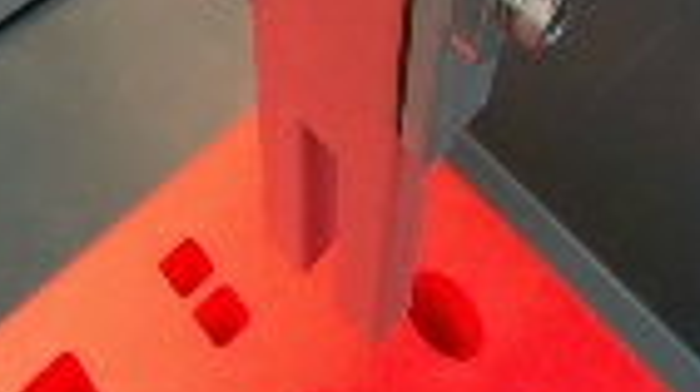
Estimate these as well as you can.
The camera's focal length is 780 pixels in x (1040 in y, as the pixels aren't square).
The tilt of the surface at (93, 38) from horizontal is 0°.
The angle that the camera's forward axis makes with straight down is 37°.
